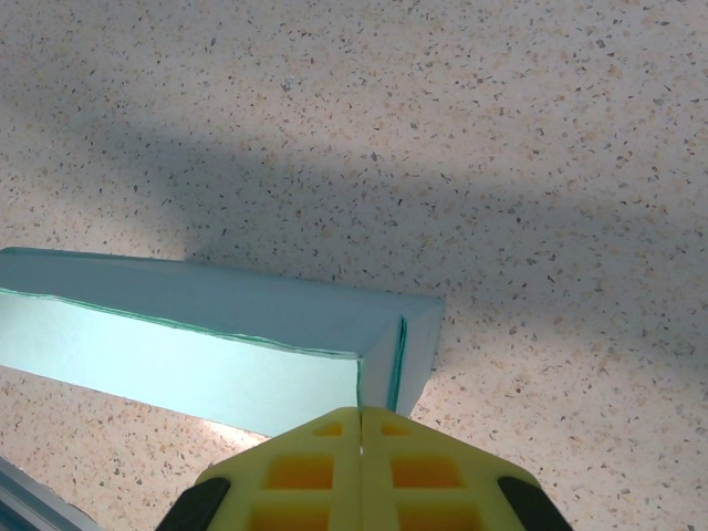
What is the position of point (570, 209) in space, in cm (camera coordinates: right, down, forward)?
(10.3, -2.9, 20.6)

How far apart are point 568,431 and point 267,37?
10.70 inches

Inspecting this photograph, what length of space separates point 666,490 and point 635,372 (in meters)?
0.050

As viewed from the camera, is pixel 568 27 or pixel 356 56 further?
pixel 356 56

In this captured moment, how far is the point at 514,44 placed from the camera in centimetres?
22.3

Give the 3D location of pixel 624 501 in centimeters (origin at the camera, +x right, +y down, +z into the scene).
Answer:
(11.6, 10.0, 18.5)

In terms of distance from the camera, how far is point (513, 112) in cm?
21.8

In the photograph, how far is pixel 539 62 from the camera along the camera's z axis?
0.218m

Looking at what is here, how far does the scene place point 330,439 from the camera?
0.248ft

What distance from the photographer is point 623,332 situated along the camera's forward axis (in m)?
0.193

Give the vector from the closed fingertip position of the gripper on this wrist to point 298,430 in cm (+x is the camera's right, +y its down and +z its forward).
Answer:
(-1.2, -0.5, -1.3)

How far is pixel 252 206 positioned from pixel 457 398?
15.3 centimetres

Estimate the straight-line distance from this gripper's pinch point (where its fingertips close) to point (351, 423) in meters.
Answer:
0.012

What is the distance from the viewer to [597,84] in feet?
0.688

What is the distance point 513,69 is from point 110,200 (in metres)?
0.254

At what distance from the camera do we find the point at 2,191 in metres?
0.305

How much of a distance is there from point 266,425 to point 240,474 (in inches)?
2.40

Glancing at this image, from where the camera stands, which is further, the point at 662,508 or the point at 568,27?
the point at 568,27

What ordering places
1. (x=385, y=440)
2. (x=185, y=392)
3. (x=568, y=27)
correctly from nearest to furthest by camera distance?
(x=385, y=440)
(x=185, y=392)
(x=568, y=27)

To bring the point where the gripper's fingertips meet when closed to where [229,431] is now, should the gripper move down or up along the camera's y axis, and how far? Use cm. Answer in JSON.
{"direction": "down", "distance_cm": 5.4}

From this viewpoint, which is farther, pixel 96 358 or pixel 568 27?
pixel 568 27

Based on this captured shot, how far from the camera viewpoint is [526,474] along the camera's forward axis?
2.54 inches

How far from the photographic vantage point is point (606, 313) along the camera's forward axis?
0.643 feet

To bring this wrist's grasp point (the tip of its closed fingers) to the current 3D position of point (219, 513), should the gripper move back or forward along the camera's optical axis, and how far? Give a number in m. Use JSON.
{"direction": "back", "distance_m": 0.038}

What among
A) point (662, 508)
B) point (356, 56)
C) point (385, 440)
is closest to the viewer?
point (385, 440)

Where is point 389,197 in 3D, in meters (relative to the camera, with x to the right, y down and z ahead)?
(0.018, -0.038, 0.230)

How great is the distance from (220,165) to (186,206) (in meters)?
0.033
